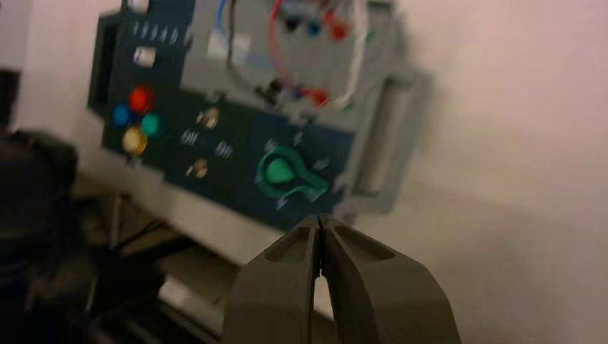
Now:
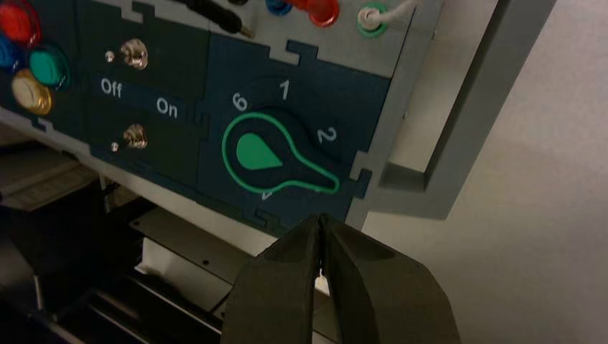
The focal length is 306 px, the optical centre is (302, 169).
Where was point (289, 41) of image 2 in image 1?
[302, 112]
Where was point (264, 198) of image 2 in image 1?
[279, 206]
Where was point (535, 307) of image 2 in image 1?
[479, 312]
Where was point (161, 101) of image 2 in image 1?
[222, 143]
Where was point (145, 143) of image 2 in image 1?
[206, 170]
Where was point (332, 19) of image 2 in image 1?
[325, 101]
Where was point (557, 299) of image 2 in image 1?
[493, 304]
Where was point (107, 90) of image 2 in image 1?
[187, 137]
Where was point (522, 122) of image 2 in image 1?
[449, 169]
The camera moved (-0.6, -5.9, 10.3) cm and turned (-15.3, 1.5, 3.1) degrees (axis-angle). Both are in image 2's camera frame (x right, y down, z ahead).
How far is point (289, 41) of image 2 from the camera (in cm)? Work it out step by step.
Same point in image 1: (302, 112)
Lens distortion: small
With the camera's turn undone = (302, 112) rotated by (15.3, -1.5, -3.1) degrees = (288, 21)
Parallax in y = 21 - 41 = -20 px
Pixels from centre = 21 - 169 = -148 px
Depth = (focal length * move down - pixels from centre * move ahead) / parallax = (306 * (-5.9) - (-148) * 10.3) / (-20) = (-1805.4 - (-1524.4)) / (-20) = -281 / (-20) = 14.1 cm
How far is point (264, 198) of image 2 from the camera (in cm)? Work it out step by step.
Same point in image 1: (279, 206)
Lens distortion: small
With the camera's turn undone = (279, 206) rotated by (15.3, -1.5, -3.1) degrees = (271, 125)
Parallax in y = 125 - 198 = -73 px
Pixels from centre = 125 - 169 = -44 px
Depth = (focal length * move down - pixels from centre * move ahead) / parallax = (306 * (-5.9) - (-44) * 10.3) / (-73) = (-1805.4 - (-453.2)) / (-73) = -1352.2 / (-73) = 18.5 cm
